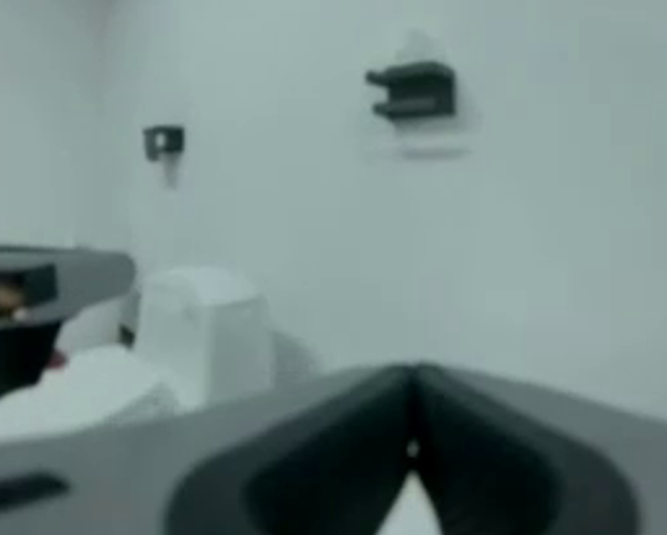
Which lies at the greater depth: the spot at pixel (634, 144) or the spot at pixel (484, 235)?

The spot at pixel (484, 235)

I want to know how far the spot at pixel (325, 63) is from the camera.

0.931 m

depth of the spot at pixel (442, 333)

0.854 m

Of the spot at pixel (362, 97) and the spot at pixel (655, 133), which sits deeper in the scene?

The spot at pixel (362, 97)

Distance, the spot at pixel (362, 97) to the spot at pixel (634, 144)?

0.614 m

